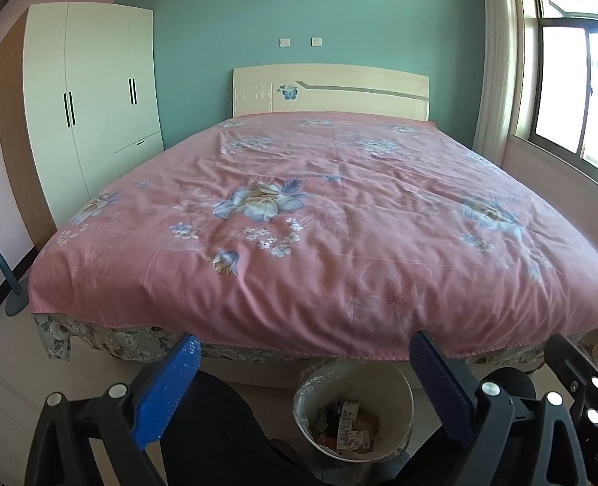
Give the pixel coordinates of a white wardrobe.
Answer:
(89, 97)

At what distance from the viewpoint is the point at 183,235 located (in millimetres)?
497

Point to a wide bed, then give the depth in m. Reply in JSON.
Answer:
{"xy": [326, 234], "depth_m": 0.483}

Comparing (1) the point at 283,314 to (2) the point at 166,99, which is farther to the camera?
(2) the point at 166,99

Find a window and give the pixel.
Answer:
(582, 92)

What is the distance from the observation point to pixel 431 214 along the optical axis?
559mm

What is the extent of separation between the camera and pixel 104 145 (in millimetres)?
1590

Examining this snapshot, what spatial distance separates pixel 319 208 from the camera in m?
0.565

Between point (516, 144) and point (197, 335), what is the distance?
7.813 ft

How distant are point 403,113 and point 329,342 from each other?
2.318 metres

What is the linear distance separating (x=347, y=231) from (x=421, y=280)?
0.166 metres

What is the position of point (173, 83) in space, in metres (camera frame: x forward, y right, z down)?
(2.087, -1.270, -1.638)

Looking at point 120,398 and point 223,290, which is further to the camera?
point 223,290

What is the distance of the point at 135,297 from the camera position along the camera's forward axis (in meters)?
0.401

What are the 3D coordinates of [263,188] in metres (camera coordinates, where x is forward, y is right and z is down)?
(0.668, -0.091, -0.141)

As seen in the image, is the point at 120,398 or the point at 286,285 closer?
the point at 120,398

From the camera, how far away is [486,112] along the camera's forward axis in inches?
66.05

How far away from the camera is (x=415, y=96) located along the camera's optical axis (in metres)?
1.955

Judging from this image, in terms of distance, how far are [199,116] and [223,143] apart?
145.0 cm

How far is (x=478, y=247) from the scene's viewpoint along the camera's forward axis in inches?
17.41

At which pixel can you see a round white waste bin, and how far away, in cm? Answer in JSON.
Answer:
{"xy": [390, 389], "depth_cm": 51.9}

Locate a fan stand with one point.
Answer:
[16, 294]
